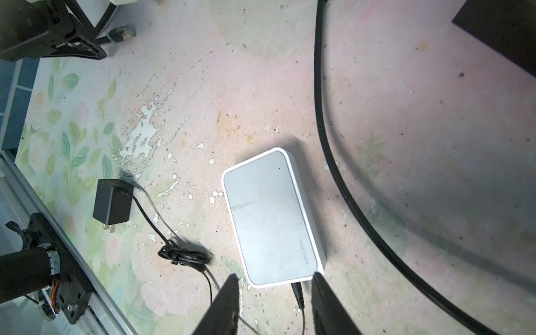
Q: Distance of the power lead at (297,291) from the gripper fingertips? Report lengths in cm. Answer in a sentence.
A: The distance from the fingertips to the power lead at (297,291) is 9 centimetres.
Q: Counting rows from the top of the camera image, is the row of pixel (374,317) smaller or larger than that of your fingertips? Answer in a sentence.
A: The row number is larger for pixel (374,317).
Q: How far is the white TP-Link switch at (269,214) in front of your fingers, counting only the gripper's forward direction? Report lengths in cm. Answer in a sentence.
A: Counting only the direction the gripper points, the white TP-Link switch at (269,214) is ahead of the jaw tips by 7 centimetres.
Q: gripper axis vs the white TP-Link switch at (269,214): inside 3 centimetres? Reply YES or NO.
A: YES
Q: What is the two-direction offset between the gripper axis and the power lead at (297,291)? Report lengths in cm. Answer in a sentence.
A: The alignment correction needed for the power lead at (297,291) in gripper coordinates is 2 centimetres to the right and 7 centimetres down.
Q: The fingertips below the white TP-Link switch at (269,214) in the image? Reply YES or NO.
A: YES.
